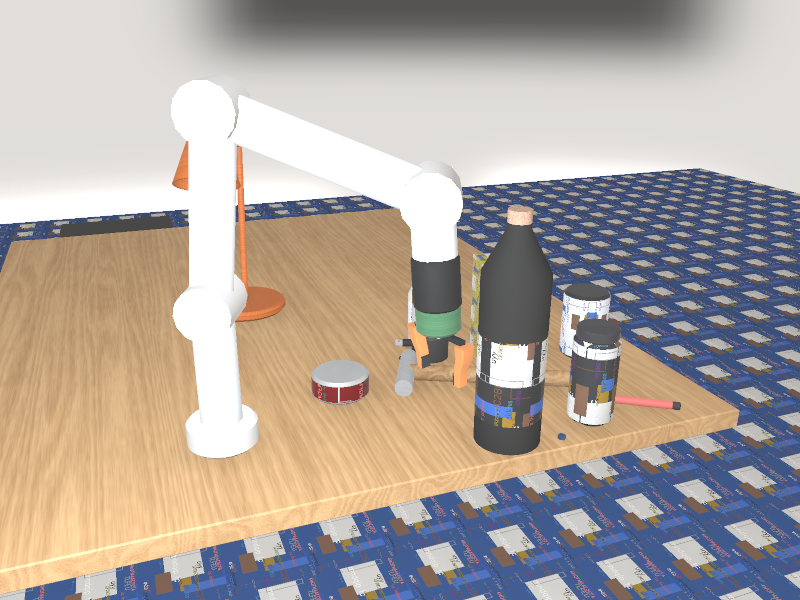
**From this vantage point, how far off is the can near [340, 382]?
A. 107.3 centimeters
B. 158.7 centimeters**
A. 107.3 centimeters

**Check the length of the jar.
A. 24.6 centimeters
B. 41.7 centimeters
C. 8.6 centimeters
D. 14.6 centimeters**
D. 14.6 centimeters

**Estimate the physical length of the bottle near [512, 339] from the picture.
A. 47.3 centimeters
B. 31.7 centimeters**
B. 31.7 centimeters

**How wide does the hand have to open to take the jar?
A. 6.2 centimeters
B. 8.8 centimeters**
A. 6.2 centimeters

